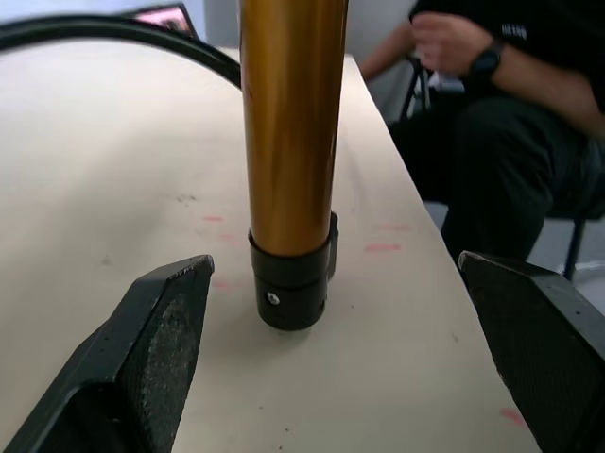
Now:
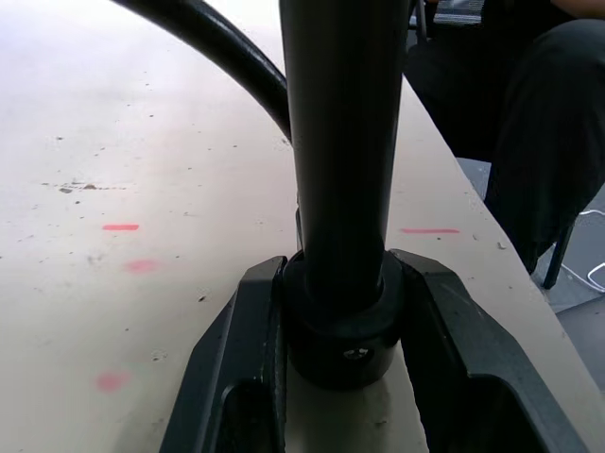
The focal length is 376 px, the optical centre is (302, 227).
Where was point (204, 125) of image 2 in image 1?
hidden
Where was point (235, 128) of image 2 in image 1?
hidden
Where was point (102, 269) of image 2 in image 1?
[206, 239]
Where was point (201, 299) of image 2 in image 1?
hidden
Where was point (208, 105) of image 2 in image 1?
hidden
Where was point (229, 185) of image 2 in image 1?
hidden
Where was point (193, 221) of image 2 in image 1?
hidden
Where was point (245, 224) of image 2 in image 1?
hidden
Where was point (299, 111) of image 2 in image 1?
on the gripper
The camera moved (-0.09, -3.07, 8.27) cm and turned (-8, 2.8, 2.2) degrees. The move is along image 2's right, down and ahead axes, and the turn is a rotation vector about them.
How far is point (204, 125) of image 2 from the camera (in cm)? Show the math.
Same point in image 1: hidden, so can't triangulate
Depth ≈ 16.9 cm
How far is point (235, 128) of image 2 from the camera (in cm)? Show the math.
Same point in image 1: hidden, so can't triangulate
Depth ≈ 16.9 cm
